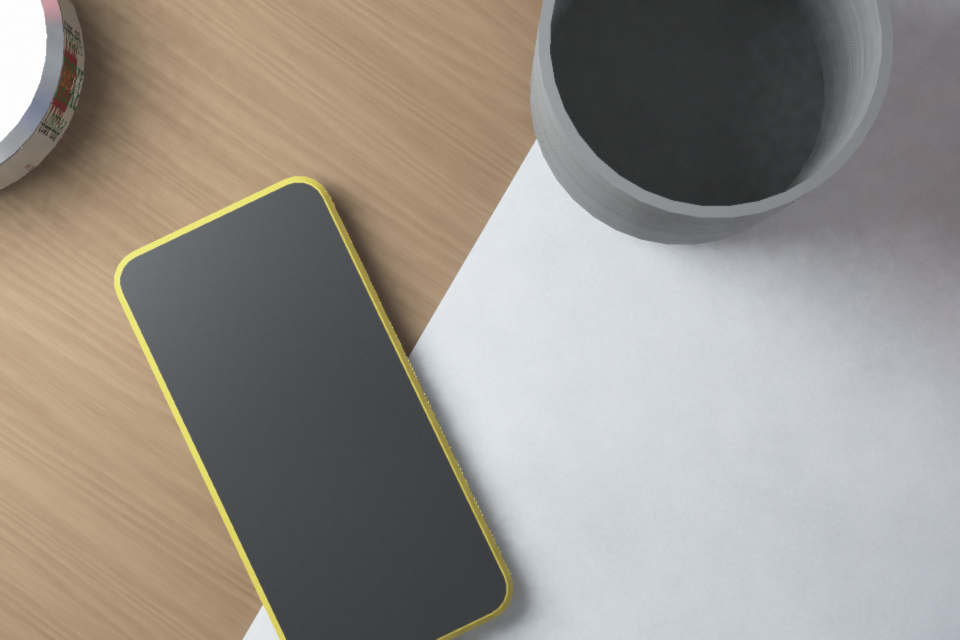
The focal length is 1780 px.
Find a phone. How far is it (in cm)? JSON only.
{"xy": [312, 424], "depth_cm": 52.3}
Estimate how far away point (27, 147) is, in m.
0.511
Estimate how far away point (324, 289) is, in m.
0.525
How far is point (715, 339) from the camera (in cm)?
53.3
